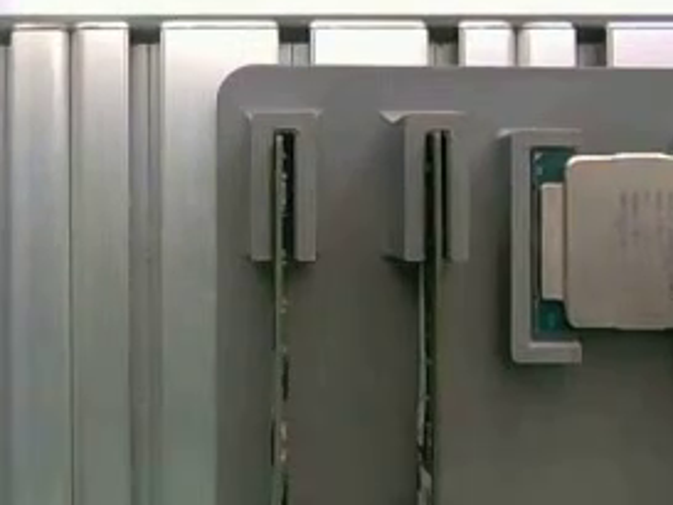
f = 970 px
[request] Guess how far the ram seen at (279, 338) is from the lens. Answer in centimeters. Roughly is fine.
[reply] It's roughly 23 cm from the lens.
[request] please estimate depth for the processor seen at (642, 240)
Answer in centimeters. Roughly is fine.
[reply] That's 25 cm.
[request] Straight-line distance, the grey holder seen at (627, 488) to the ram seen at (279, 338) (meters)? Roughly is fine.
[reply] About 0.10 m apart.
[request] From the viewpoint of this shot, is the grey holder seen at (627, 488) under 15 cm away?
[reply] No
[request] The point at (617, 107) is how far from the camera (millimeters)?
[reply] Somewhere near 259 mm.
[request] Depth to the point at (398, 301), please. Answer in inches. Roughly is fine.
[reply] The depth is 10 in.
